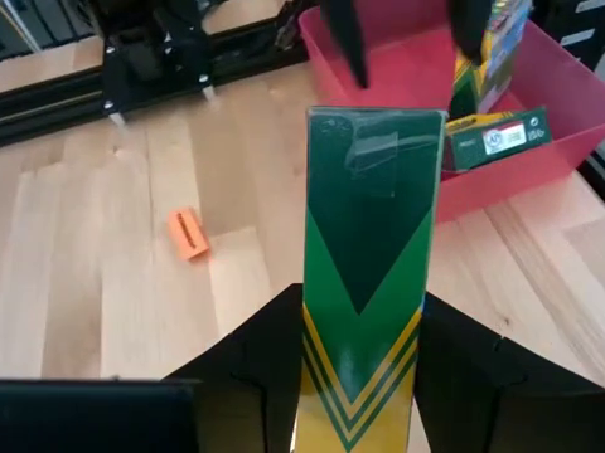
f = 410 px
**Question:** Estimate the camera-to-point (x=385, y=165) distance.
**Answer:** 0.078 m.

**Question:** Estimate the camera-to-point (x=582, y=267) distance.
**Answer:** 0.303 m.

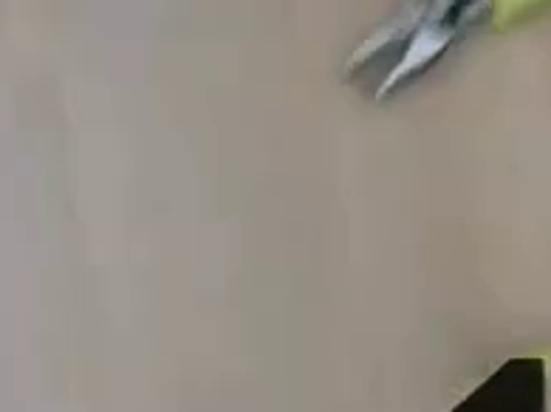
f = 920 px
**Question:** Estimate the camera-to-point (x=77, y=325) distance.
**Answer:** 0.343 m.

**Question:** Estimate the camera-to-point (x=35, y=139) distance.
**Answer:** 0.361 m.

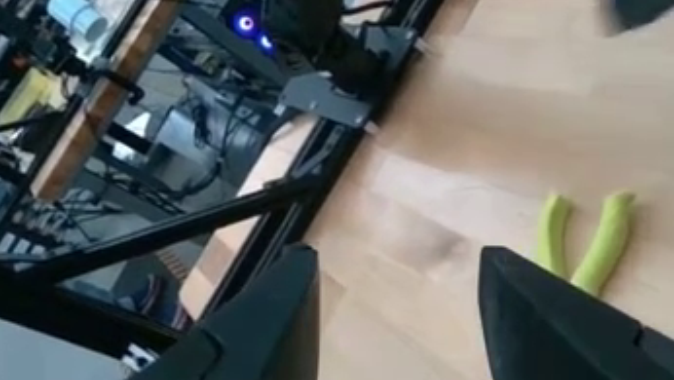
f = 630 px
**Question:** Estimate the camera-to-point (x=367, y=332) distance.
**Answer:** 0.551 m.

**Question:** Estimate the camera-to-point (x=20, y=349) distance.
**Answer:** 3.810 m.

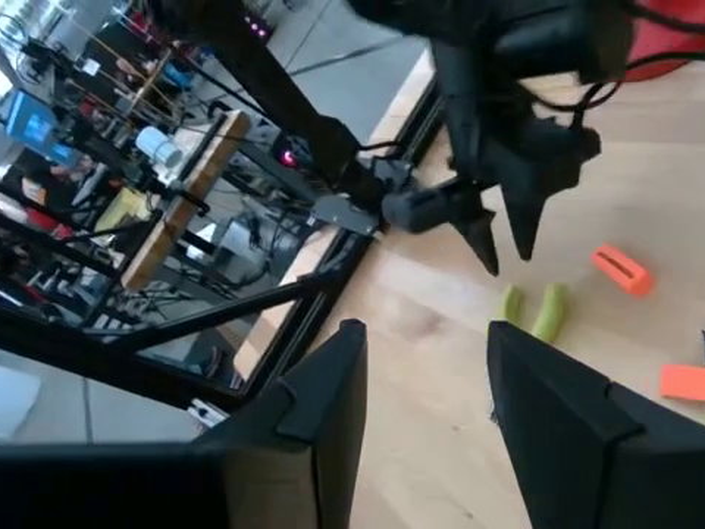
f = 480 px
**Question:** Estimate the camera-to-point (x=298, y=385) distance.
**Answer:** 0.074 m.

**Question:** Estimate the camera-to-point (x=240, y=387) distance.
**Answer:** 0.748 m.

